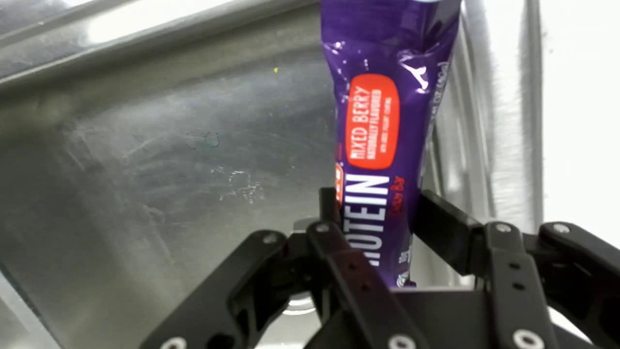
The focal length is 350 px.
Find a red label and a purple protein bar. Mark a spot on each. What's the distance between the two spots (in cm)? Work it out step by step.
Red label: pixel (373, 113), depth ~ 12.7 cm
Purple protein bar: pixel (388, 37), depth ~ 11.6 cm
Gap in the image plane ~ 2.3 cm
Depth gap = 12.7 - 11.6 = 1.1 cm
Total distance = sqrt(gap in the image plane**2 + depth gap**2) = sqrt(2.3**2 + 1.1**2) = 2.5 cm
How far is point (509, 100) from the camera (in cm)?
17.4
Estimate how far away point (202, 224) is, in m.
0.41
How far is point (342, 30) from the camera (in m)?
0.12
